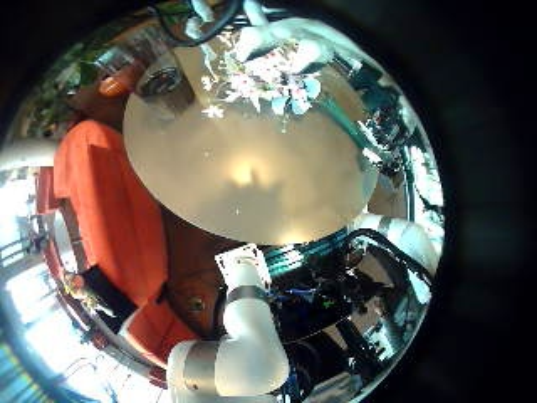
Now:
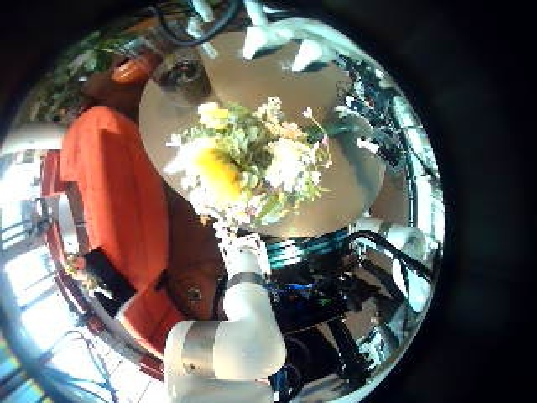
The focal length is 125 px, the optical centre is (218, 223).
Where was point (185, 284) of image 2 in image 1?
[186, 295]
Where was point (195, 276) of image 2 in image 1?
[196, 285]
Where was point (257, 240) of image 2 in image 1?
[254, 250]
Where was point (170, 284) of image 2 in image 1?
[170, 296]
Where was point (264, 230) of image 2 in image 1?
[261, 239]
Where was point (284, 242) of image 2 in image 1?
[282, 249]
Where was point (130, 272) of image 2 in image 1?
[129, 288]
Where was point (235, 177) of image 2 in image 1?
moved
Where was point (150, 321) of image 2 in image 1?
[154, 335]
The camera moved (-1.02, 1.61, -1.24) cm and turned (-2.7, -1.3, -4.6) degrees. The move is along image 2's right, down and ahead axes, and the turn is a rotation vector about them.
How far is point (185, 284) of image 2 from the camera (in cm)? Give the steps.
In image 1: (186, 295)
Lens distortion: too large to triangulate
Estimated depth: about 124.2 cm
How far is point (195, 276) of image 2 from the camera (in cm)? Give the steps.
In image 1: (196, 285)
Lens distortion: small
Without the rotation = (196, 285) rotated by (2.7, 1.3, 4.6) degrees = (195, 276)
Shift in x = 195 - 195 = 0 px, too small to triangulate
Estimated depth: about 119.7 cm
